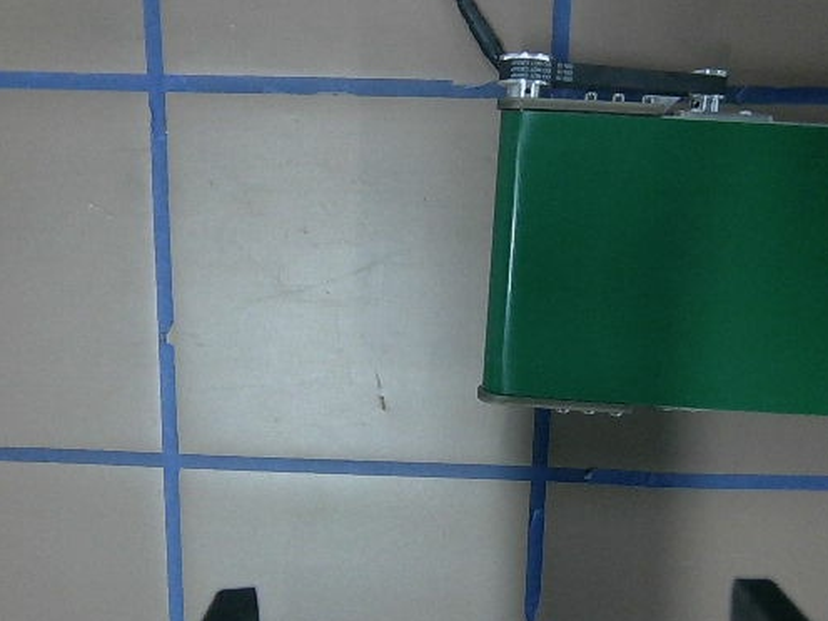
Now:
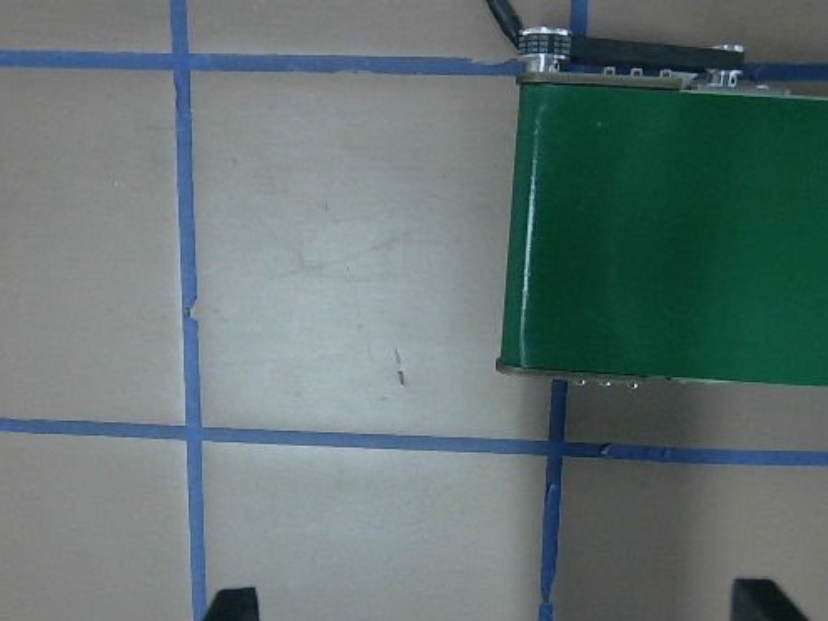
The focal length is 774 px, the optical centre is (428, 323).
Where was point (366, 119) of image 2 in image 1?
[346, 141]
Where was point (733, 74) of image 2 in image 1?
[716, 99]
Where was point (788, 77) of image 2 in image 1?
[772, 100]
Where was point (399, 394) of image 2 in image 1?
[380, 420]
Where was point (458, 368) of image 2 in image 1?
[440, 393]
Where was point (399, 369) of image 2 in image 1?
[380, 395]
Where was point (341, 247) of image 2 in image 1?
[321, 271]
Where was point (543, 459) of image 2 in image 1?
[526, 485]
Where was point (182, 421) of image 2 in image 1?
[159, 448]
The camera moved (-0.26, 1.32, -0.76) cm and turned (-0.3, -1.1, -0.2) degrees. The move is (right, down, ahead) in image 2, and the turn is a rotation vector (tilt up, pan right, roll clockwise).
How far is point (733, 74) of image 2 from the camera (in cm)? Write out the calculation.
Match in image 1: (716, 99)
Lens distortion: small
Without the rotation = (716, 99) rotated by (0.3, 1.1, 0.2) degrees = (734, 94)
Parallax in y = 94 - 74 = 20 px
Pixels from centre = 94 - 323 = -229 px
Depth = (focal length * move down - pixels from centre * move ahead) / parallax = (774 * 1.32 - (-229) * (-0.76)) / 20 = (1021.68 - 174.04) / 20 = 847.64 / 20 = 42.4 cm
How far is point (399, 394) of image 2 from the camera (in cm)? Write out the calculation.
Match in image 1: (380, 420)
Lens distortion: small
Without the rotation = (380, 420) rotated by (0.3, 1.1, 0.2) degrees = (395, 416)
Parallax in y = 416 - 394 = 22 px
Pixels from centre = 416 - 323 = 93 px
Depth = (focal length * move down - pixels from centre * move ahead) / parallax = (774 * 1.32 - 93 * (-0.76)) / 22 = (1021.68 - (-70.68)) / 22 = 1092.36 / 22 = 49.7 cm
